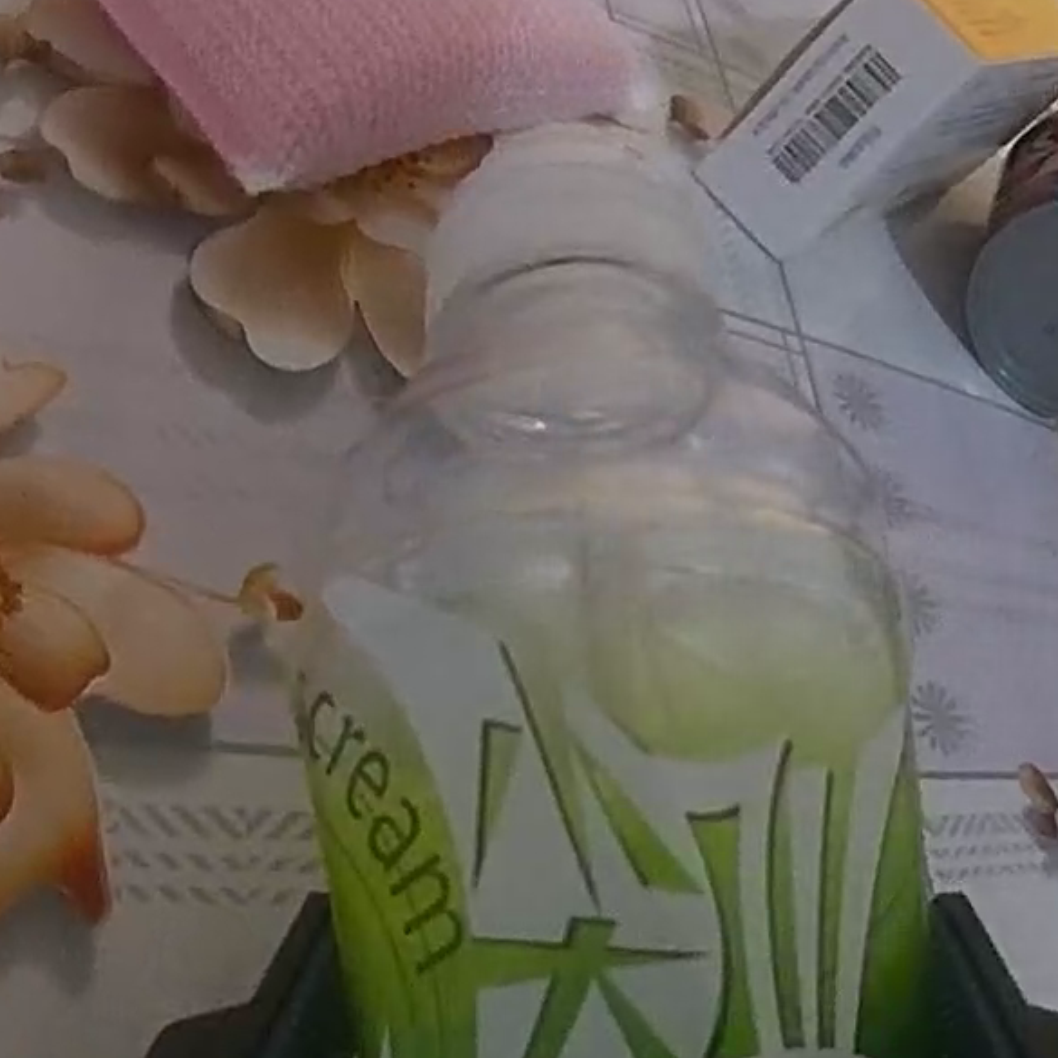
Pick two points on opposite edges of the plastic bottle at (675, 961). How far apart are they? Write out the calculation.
Actual span ≈ 5.1 cm
Endpoints: (351, 985), (923, 944)
Apparent span = √((923 − 351)² + (985 − 944)²) = 573 px
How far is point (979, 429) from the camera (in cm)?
26.1
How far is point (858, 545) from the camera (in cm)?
10.5
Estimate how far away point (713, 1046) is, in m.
0.082
